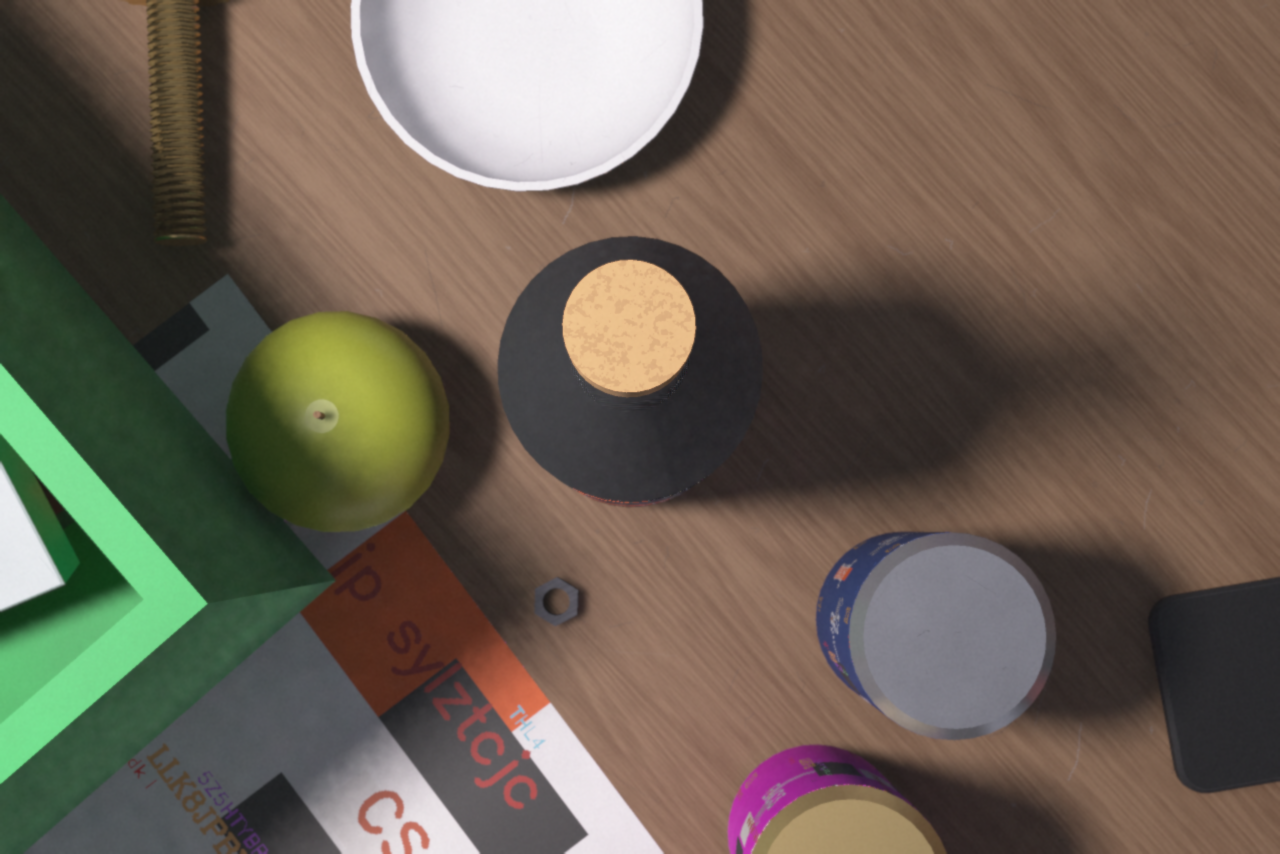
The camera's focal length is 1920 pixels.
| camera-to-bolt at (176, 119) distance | 28 inches. |
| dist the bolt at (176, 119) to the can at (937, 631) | 13 inches. |
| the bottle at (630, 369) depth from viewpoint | 17 inches. |
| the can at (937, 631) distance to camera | 24 inches. |
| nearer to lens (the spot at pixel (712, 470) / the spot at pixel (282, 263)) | The spot at pixel (712, 470). |
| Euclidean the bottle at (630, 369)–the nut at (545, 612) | 12 inches. |
